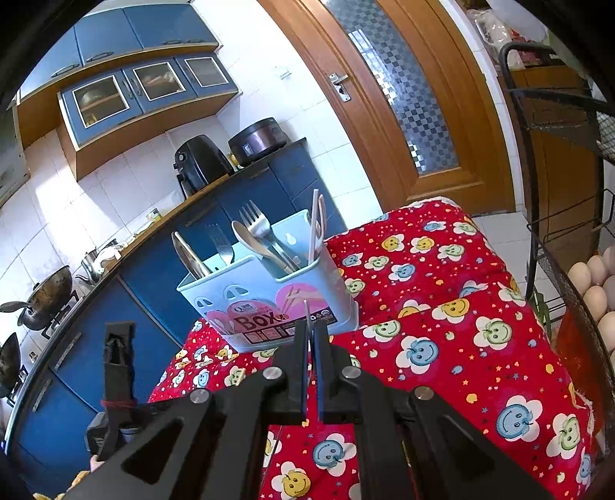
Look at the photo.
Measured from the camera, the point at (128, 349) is 14.1 cm away.
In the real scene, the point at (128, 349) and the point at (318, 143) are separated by 144.2 cm, point to point.
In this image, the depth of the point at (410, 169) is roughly 114.9 cm.
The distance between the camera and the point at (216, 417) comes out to 6.2 cm.
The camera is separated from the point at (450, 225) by 30.6 cm.
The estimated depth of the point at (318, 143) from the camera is 130.5 cm.
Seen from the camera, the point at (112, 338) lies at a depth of 13.4 cm.
